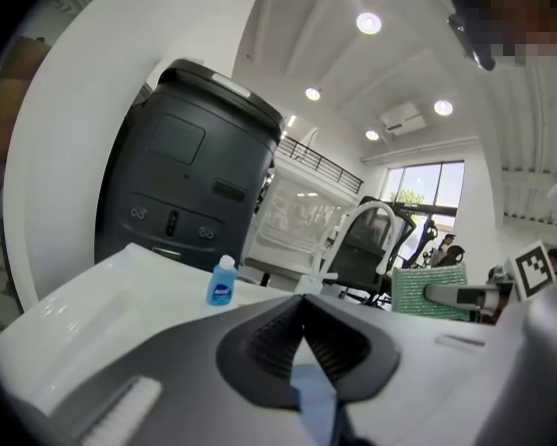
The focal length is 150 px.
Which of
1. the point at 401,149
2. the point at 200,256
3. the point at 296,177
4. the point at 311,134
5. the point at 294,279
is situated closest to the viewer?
the point at 200,256

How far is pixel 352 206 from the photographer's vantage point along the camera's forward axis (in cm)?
75.6

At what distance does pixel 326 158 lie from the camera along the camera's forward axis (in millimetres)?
5642

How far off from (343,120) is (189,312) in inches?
265.06

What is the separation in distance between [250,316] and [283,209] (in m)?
0.721

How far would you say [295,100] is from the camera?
14.715 ft

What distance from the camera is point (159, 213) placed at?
1.369 feet

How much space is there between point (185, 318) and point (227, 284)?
0.106m

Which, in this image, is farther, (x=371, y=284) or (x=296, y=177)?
(x=371, y=284)

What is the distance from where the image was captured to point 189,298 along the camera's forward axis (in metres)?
0.275

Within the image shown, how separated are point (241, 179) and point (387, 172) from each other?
672.6cm

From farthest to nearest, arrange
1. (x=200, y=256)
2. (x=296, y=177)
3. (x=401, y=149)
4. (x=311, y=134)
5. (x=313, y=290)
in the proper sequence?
(x=311, y=134), (x=401, y=149), (x=296, y=177), (x=200, y=256), (x=313, y=290)

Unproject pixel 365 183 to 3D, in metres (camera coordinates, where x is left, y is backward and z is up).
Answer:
(-3.763, -5.829, 1.740)

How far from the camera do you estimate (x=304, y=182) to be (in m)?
0.697

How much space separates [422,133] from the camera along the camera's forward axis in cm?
307.1

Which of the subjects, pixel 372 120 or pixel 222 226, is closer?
pixel 222 226

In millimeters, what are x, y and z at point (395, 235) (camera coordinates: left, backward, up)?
(-327, -350, -34)

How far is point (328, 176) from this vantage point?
5.901 meters

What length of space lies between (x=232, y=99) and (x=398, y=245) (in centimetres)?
121.3

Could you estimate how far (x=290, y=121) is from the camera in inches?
203.08

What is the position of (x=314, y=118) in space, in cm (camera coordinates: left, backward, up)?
(-122.8, -480.7, 387.1)

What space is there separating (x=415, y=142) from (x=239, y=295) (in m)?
6.017
